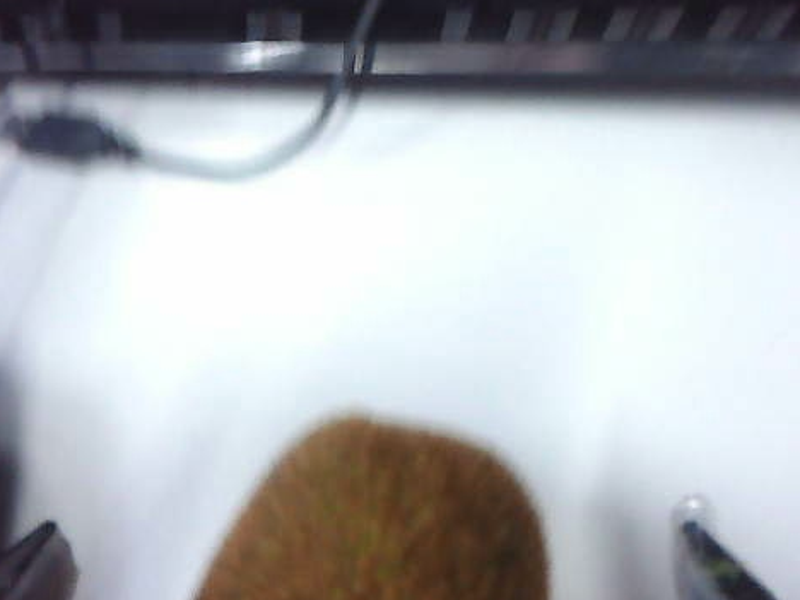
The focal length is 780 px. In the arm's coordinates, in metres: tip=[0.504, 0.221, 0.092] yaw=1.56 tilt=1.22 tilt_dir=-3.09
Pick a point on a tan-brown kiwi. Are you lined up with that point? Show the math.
Tan-brown kiwi: at (385, 532)
Where the gripper would land if lowered straight down: (376, 541)
Gap right in the image ≈ 0.001 m
Gap up in the image ≈ 0.001 m
Image right, in the arm's axes = (cos(yaw), sin(yaw)) = (cos(1.56), sin(1.56)) = (0.011, 1.000)
Image up, in the arm's axes = (-sin(yaw), cos(yaw)) = (-1.000, 0.011)
Move = gap right × image right + gap up × image up = 0.001 × (0.011, 1.000) + 0.001 × (-1.000, 0.011) = (-0.001, 0.001) m
Goal = tip + move = (0.504, 0.221) + (-0.001, 0.001) = (0.503, 0.222) m
Distance to move = √((-0.001)² + 0.001²) = 0.001 m
Lined up (within 0.02 m)? 0.001 < 0.02, so yes
